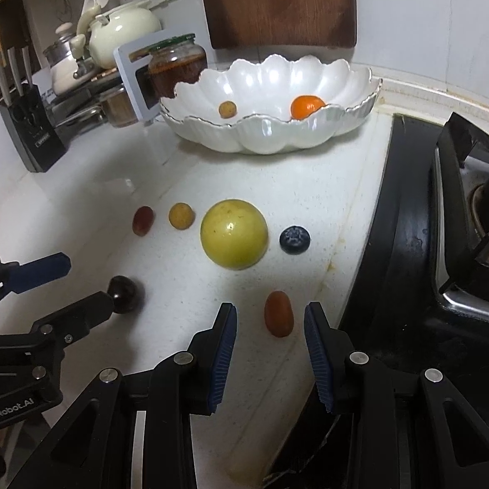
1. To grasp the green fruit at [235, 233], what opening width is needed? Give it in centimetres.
4.5 cm
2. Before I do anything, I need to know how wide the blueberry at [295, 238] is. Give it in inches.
0.9 in
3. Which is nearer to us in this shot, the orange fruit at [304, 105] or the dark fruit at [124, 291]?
The dark fruit
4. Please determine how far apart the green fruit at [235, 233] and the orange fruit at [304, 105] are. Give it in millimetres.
203 mm
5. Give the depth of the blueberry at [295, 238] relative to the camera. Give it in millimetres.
182 mm
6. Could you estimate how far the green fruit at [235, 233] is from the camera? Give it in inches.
6.3 in
